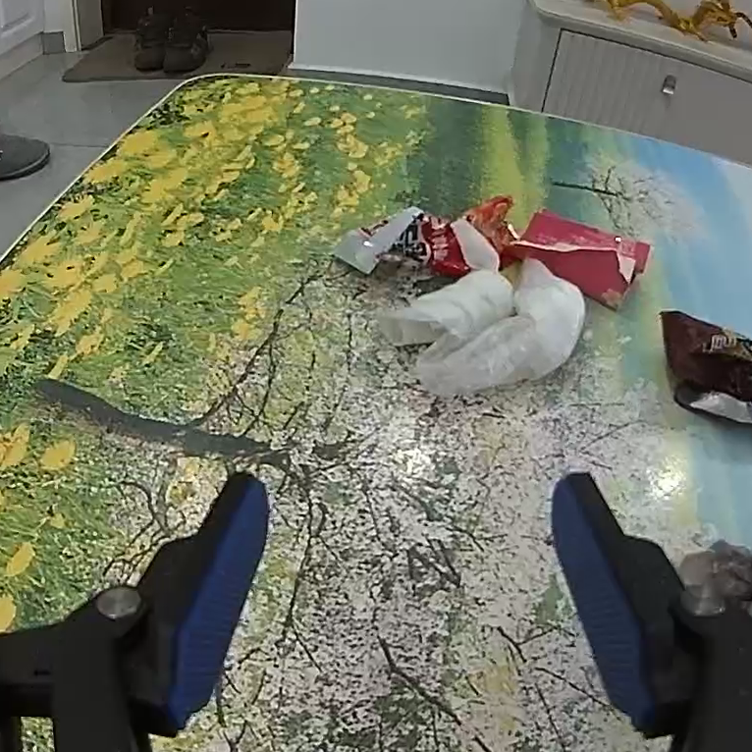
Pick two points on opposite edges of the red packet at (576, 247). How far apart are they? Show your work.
Actual size ≈ 6.5 cm
Edge pixels: (529, 222), (635, 279)
Apparent size = √((635 − 529)² + (279 − 222)²) = 120 px
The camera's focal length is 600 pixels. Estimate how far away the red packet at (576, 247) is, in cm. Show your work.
Depth = focal length × actual size ÷ apparent size = 600 × 6.5 ÷ 120 = 32.5 cm
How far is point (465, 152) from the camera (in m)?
0.435
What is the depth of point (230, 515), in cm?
10.2
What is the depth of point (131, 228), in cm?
33.0
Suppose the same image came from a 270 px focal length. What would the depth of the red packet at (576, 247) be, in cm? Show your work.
Depth = focal length × actual size ÷ apparent size = 270 × 6.5 ÷ 120 = 14.6 cm
